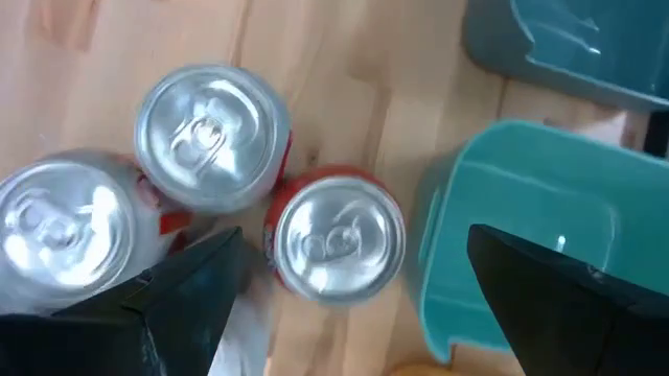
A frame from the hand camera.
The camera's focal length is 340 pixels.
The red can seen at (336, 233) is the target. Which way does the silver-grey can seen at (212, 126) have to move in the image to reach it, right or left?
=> Right.
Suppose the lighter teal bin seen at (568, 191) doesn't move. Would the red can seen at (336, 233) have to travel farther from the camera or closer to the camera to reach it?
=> Farther.
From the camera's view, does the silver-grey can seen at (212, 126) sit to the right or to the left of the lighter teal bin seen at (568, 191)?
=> Left.
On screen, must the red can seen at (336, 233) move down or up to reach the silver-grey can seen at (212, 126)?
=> Up.
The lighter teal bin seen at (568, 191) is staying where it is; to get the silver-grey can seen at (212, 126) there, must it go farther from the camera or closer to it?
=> Farther.
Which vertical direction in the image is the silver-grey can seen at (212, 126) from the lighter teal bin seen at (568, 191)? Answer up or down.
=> Up.
